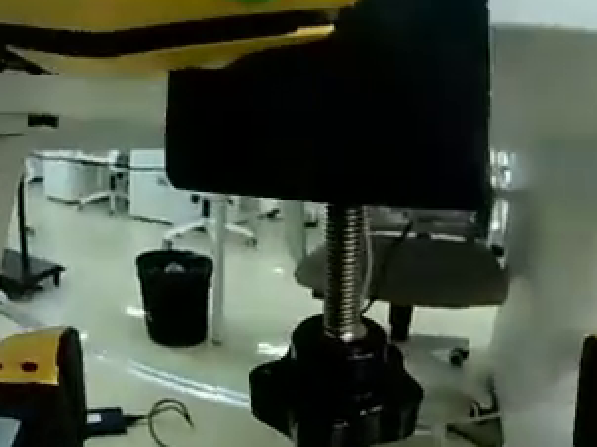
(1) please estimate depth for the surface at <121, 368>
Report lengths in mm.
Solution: around 1147 mm
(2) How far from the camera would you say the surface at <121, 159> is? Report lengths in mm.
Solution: around 3135 mm
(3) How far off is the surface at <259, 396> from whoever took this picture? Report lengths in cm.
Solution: around 9.7 cm
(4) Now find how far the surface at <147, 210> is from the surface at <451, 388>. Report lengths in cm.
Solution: around 255.6 cm
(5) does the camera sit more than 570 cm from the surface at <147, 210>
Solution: no
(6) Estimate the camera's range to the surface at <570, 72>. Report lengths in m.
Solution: around 0.070 m
